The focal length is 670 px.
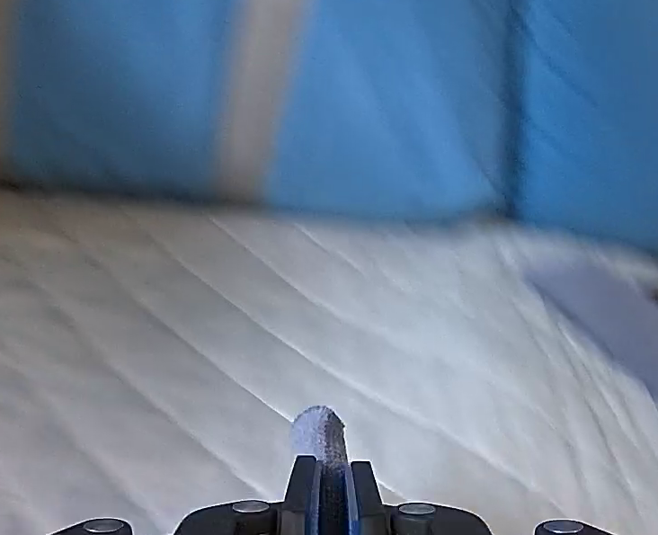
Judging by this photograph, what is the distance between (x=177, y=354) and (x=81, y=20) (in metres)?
0.246

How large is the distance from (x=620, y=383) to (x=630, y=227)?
182 millimetres

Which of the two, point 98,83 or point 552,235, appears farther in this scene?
point 552,235

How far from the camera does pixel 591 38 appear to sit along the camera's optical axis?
48.3 centimetres

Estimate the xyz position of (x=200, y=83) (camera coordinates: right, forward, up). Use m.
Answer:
(-0.089, 0.452, 0.130)

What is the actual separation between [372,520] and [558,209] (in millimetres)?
471

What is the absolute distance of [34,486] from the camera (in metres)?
0.268

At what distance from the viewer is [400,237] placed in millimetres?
492

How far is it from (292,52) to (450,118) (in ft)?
0.407

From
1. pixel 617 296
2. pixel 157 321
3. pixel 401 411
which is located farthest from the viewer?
pixel 617 296

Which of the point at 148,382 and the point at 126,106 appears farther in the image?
the point at 126,106

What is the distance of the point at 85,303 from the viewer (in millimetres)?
390

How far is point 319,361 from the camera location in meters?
0.373

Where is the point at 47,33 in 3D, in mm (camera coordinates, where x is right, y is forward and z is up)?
(-196, 422, 167)

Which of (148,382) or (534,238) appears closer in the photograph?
(148,382)

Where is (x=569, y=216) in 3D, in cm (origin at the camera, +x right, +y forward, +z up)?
(19.7, 52.6, 4.4)

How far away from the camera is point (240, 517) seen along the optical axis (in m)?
0.096

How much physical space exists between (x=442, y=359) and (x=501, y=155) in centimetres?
20.0

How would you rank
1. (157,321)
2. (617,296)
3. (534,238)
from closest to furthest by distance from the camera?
1. (157,321)
2. (617,296)
3. (534,238)

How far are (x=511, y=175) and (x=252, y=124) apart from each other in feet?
0.685

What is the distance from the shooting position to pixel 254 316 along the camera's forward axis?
1.316ft

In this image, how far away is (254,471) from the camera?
296 mm

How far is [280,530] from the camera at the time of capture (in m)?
0.099
